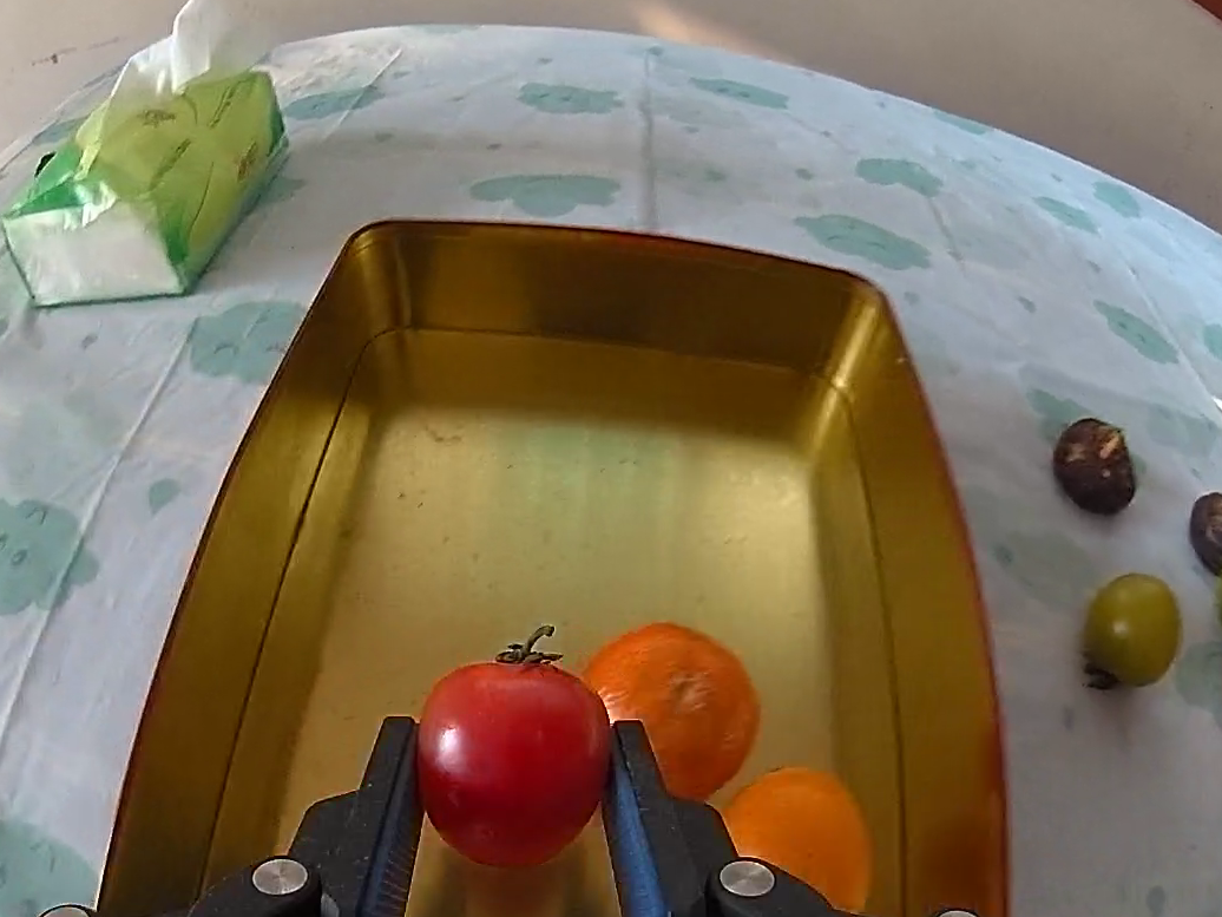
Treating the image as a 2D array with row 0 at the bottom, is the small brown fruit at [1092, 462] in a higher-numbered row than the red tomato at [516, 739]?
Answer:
yes
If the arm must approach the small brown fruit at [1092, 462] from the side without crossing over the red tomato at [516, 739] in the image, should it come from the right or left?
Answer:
right
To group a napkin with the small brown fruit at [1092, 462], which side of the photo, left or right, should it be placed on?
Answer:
right
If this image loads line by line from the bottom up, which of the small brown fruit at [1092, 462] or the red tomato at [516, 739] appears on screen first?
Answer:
the red tomato
